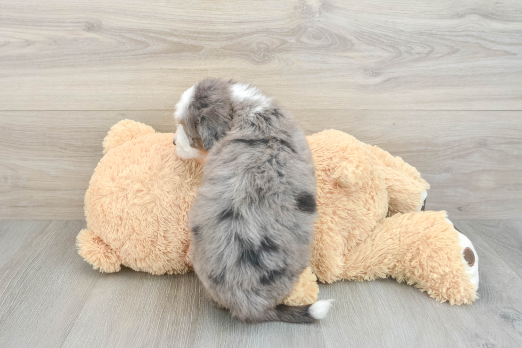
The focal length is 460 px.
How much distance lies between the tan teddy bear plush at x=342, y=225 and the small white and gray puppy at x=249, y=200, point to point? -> roughly 0.166 m
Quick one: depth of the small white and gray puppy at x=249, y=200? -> Approximately 0.515 m.
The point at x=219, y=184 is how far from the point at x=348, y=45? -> About 0.316 m apart.
